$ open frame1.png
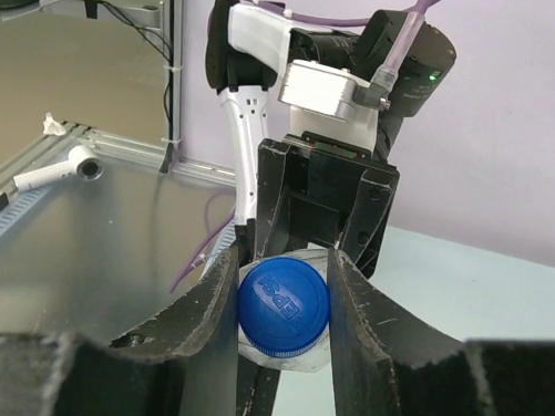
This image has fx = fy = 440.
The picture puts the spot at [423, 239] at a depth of eighty-nine centimetres.
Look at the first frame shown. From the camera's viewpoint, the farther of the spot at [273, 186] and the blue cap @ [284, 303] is the spot at [273, 186].
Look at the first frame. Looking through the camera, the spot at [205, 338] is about eight centimetres away.
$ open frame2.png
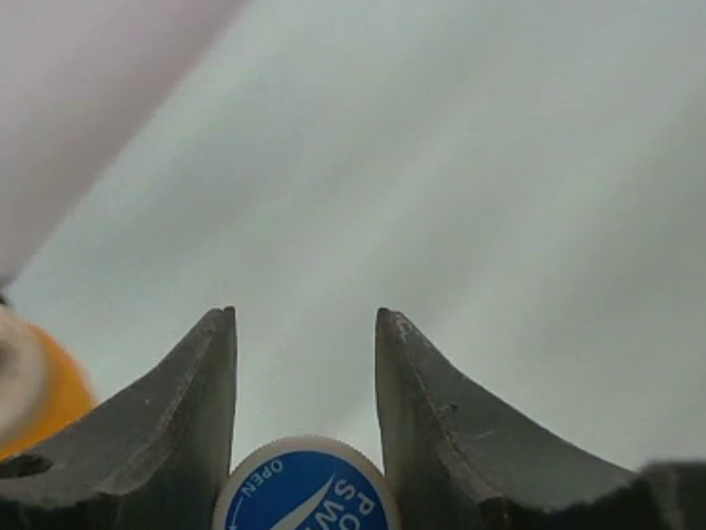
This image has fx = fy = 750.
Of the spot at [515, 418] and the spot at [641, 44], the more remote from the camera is the spot at [641, 44].
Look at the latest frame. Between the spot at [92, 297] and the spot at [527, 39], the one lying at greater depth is the spot at [92, 297].
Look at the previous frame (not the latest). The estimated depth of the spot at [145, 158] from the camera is ninety-four centimetres.
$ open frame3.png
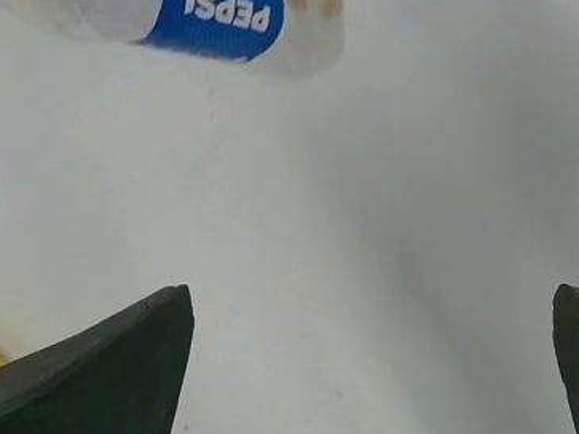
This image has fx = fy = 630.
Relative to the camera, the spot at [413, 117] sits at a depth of thirty-five centimetres.
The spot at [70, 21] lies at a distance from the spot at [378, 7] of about eighteen centimetres.
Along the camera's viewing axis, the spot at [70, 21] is twenty-three centimetres out.
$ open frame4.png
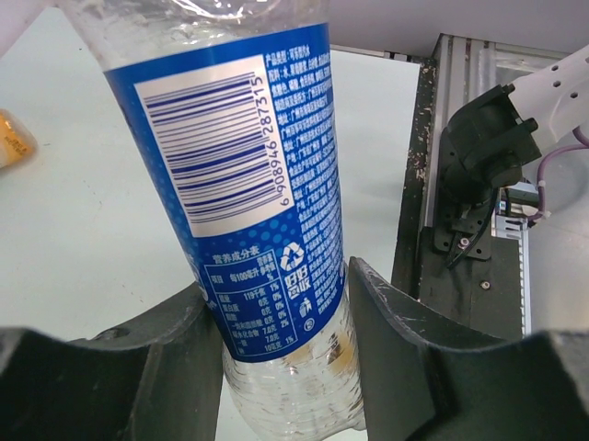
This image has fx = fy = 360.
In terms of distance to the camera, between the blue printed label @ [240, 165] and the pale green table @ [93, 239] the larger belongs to the pale green table.
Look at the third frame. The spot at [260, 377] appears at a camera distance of forty-three centimetres.
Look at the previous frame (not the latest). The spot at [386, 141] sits thirty-six centimetres from the camera.
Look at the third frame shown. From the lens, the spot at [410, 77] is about thirty-five centimetres away.
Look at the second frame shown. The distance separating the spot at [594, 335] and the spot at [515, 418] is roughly thirty-six centimetres.
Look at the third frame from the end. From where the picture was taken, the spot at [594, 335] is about forty-three centimetres away.
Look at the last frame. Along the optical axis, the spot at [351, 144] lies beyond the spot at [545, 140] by eighteen centimetres.
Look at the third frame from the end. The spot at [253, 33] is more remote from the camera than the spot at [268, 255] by twelve centimetres.
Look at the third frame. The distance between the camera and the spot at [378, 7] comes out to thirty-six centimetres.
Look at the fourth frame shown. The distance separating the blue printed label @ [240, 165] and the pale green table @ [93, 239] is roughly forty-six centimetres.
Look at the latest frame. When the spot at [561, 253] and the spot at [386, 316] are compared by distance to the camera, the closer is the spot at [386, 316].
